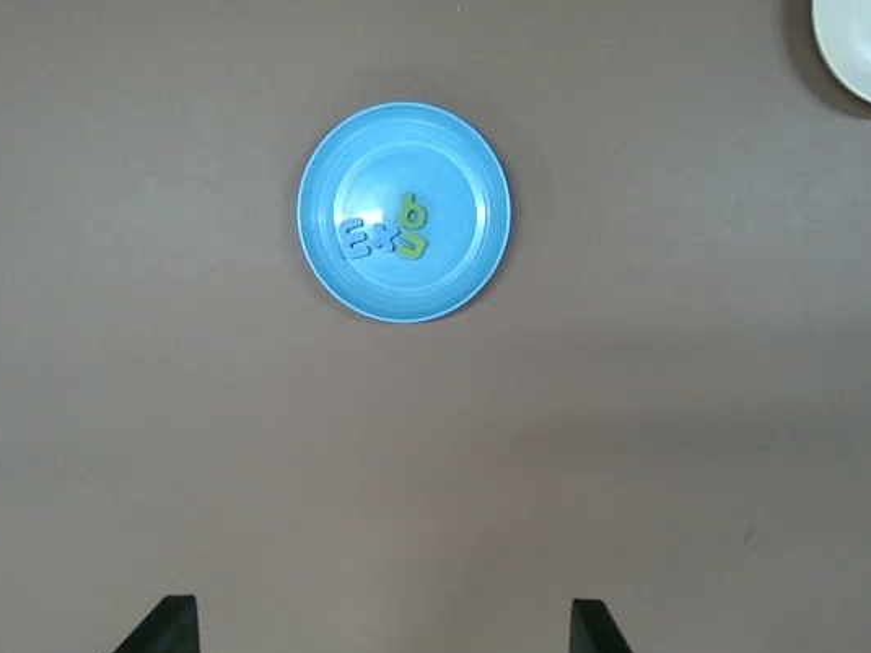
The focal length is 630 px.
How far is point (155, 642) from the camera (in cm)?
12.7
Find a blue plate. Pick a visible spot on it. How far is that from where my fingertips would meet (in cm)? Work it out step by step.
Where the fingertips would meet: pixel (383, 634), depth ~ 16.4 cm
Blue plate: pixel (442, 152), depth ~ 58.9 cm
Forward = object depth - fingertip depth = 58.9 - 16.4 = 42.5 cm
Right of the fingertips ~ 2.8 cm
Down from the fingertips ~ -29.0 cm
Distance = sqrt(forward**2 + right**2 + down**2) = sqrt(42.5**2 + 2.8**2 + (-29.0)**2) = 51.5 cm
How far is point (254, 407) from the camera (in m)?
0.654
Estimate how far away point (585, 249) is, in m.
0.614
